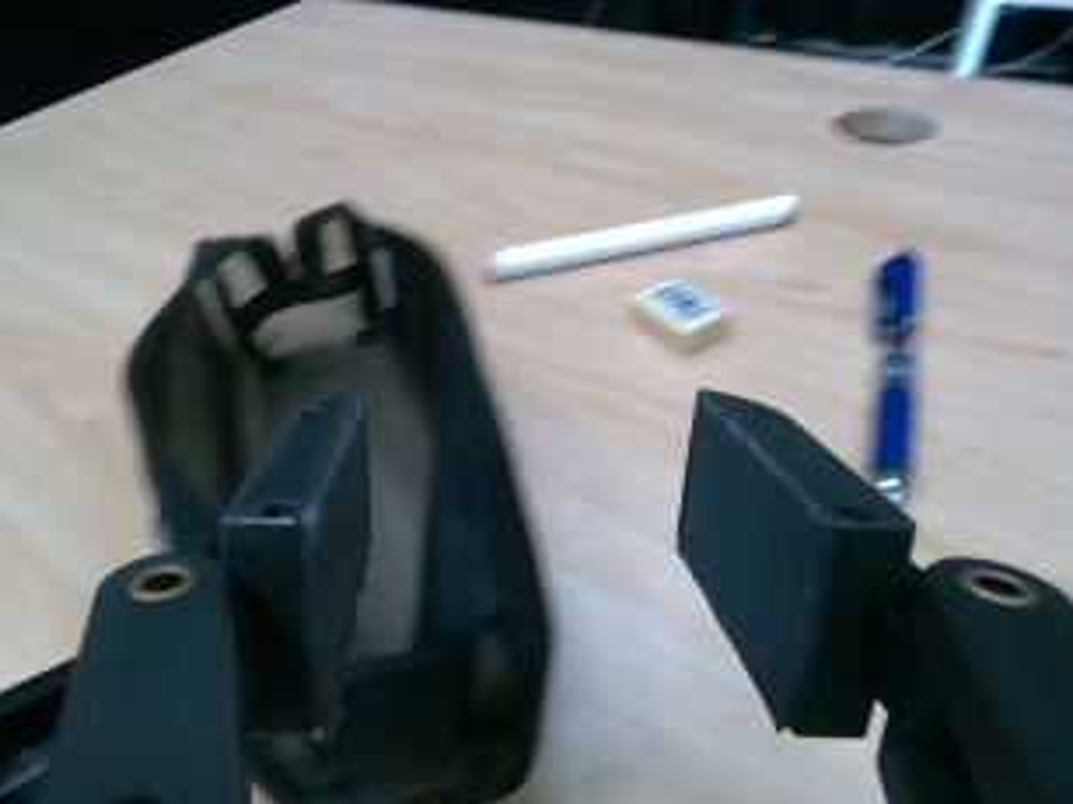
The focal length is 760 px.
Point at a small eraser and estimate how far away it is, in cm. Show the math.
Position in the image: (679, 309)
Edge pixels: (646, 291), (716, 337)
Apparent size = √((716 - 646)² + (337 - 291)²) = 84 px
Real size ≈ 3.3 cm
Depth = focal length × real size / apparent size = 760 × 3.3 / 84 = 29.9 cm
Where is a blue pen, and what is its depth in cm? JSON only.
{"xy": [899, 270], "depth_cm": 30.0}
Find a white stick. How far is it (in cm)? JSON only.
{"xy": [553, 253], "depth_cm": 33.8}
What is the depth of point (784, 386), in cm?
27.4
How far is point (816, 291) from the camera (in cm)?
31.2
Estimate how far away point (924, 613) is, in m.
0.067
